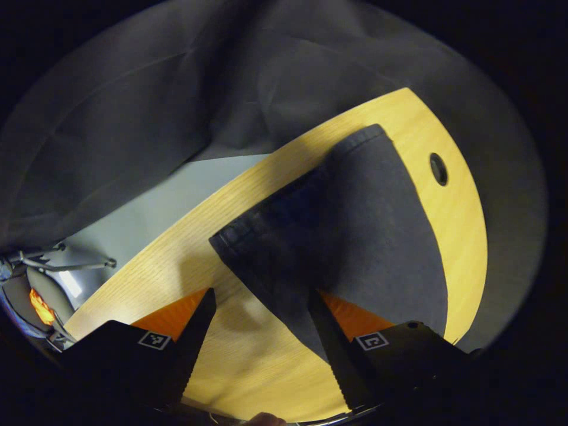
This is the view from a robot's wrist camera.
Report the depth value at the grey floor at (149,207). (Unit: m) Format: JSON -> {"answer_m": 0.657}
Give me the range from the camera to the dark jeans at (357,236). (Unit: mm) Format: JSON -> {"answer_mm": 165}
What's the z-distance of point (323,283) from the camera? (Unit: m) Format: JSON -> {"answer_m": 0.156}
